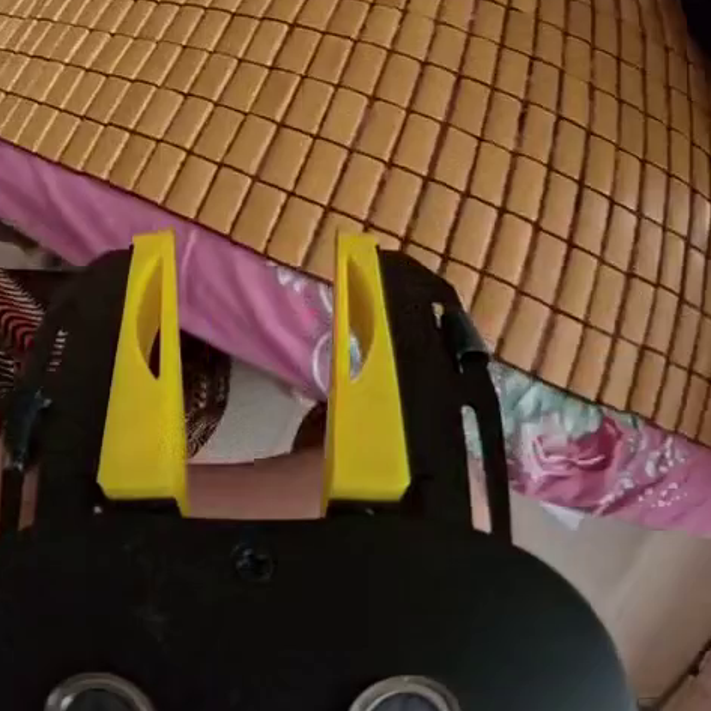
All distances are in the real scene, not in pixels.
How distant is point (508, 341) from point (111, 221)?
0.223m

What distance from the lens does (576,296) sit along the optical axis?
0.210 m

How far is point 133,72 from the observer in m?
0.190

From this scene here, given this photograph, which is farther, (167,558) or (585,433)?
(585,433)

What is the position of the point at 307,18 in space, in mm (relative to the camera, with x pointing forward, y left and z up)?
(195, 20, 198)

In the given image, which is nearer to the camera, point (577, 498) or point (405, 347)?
point (405, 347)

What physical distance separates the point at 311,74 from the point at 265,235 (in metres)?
0.098

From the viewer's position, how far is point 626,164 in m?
0.208

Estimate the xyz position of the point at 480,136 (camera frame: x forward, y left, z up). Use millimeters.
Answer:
(204, -72, 112)

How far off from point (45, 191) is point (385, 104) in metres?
0.215

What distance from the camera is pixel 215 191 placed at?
19.7cm

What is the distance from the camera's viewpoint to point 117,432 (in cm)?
6.5

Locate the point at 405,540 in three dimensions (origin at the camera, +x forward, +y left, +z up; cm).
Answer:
(5.8, -0.8, -2.6)

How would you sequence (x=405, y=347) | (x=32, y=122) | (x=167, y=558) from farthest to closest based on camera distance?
(x=32, y=122)
(x=405, y=347)
(x=167, y=558)

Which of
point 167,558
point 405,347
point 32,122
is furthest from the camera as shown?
point 32,122

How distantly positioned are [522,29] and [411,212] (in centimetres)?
14.8

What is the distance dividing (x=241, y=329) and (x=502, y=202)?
0.503 feet

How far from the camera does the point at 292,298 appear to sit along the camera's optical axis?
208 millimetres

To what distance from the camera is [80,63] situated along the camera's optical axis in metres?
0.187

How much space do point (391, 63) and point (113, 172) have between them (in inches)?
6.86

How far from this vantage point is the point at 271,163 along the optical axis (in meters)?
0.198

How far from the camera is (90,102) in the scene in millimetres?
189
